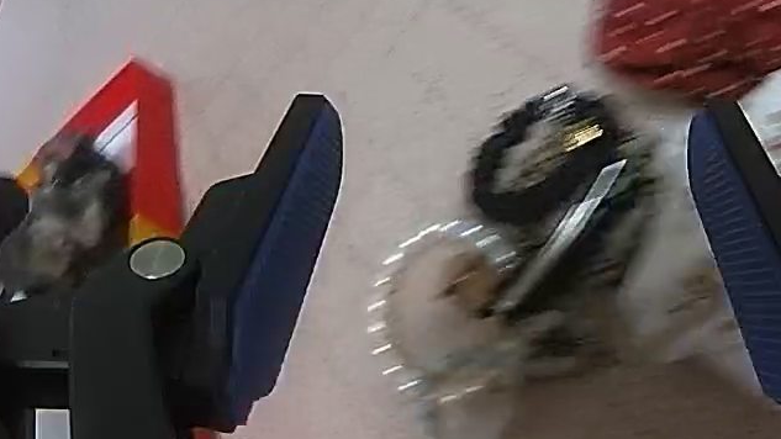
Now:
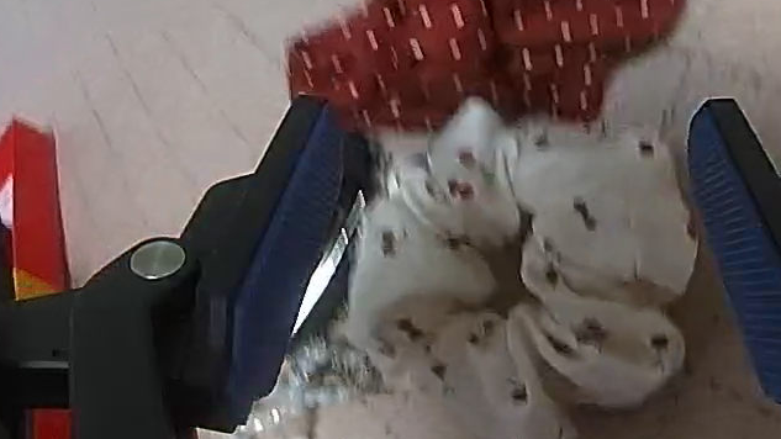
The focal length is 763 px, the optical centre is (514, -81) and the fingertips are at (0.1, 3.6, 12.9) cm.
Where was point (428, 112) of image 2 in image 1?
[736, 76]
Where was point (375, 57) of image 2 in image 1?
[702, 13]
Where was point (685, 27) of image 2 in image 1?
out of view
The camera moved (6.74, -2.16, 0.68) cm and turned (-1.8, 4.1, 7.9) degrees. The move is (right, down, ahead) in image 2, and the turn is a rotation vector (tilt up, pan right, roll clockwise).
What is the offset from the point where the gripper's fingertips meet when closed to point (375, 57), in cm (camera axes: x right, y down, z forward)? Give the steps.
Same point in image 1: (702, 13)
Lens distortion: small
With the camera's turn undone = (702, 13) rotated by (1.8, -4.1, -7.9) degrees = (654, -35)
Shift in x = 654 - 375 = 279 px
Pixels from centre = 654 - 514 = 140 px
Depth = (focal length * move right - pixels from centre * move ahead) / shift = (763 * 6.74 - 140 * 0.68) / 279 = (5142.62 - 95.2) / 279 = 5047.42 / 279 = 18.1 cm
Right of the camera: about -3.4 cm
Down from the camera: about 3.4 cm
From the fingertips = (right, down, depth) - fingertips = (-3.4, 3.4, 18.1) - (0.1, 3.6, 12.9) = (-3.5, -0.2, 5.2) cm
Would closing now pinch that exact spot? no
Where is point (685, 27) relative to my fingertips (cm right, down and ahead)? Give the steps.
Same point in image 1: out of view, so can't triangulate
Depth by eye: about 19.8 cm
Right of the camera = (x - centre x) * depth / focal length = (685 - 514) * 19.8 / 763 = 4.4 cm
Down from the camera = (y - centre y) * depth / focal length = (27 - (-81)) * 19.8 / 763 = 2.8 cm
From the fingertips = (right, down, depth) - fingertips = (4.4, 2.8, 19.8) - (0.1, 3.6, 12.9) = (4.3, -0.8, 6.9) cm
Would closing now pinch that exact spot? no
